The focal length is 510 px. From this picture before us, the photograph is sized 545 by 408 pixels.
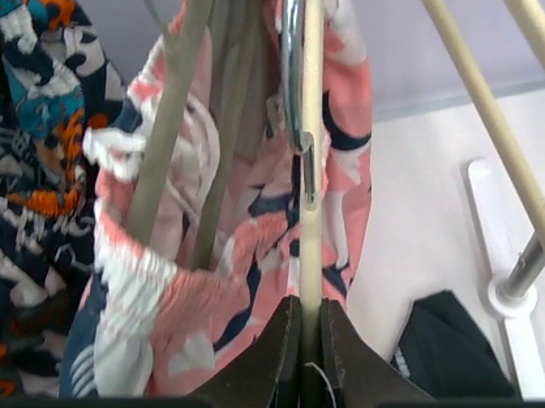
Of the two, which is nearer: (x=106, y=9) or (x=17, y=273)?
(x=17, y=273)

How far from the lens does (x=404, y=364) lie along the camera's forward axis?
3.51 inches

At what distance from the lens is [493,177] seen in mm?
633

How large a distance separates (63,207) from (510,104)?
632 mm

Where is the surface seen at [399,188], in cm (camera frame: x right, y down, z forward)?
(17.1, -2.1, 67.5)

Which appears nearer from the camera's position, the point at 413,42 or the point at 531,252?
the point at 531,252

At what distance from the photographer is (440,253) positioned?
0.619 metres

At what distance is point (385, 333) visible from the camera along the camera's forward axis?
23.02 inches

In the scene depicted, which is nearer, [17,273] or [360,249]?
[17,273]

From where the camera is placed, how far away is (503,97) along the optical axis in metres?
0.716

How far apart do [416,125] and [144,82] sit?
570mm

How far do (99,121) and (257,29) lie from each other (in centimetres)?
19.0

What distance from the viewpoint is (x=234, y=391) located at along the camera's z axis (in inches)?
3.11

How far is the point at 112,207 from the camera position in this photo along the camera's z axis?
0.175 m

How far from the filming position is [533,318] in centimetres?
55.8

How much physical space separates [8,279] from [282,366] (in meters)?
0.200

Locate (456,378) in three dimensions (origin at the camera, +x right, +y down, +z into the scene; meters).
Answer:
(0.200, 0.189, 0.521)

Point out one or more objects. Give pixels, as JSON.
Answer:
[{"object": "cream hanger", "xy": [310, 189]}]
